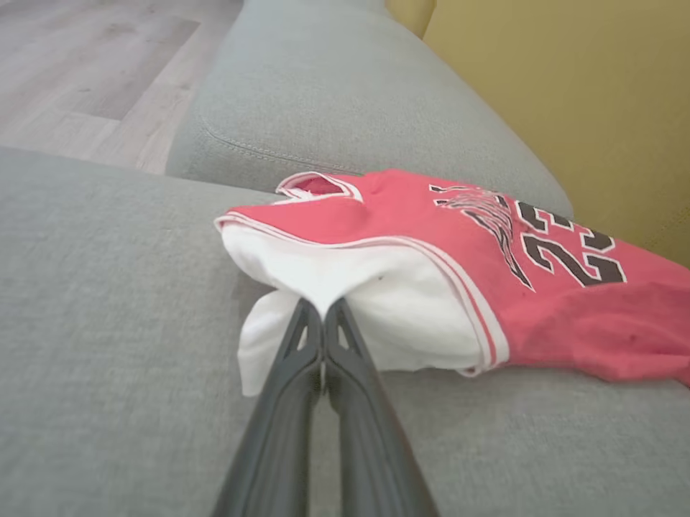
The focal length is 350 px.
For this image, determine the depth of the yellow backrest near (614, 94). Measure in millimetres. 557 mm
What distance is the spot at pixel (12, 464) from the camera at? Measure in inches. 3.7 in
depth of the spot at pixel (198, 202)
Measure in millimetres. 224 mm
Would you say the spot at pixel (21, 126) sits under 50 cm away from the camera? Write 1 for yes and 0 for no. 0
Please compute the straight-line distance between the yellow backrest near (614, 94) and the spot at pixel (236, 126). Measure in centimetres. 56.7 cm
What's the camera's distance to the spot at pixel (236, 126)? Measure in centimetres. 38.5 cm
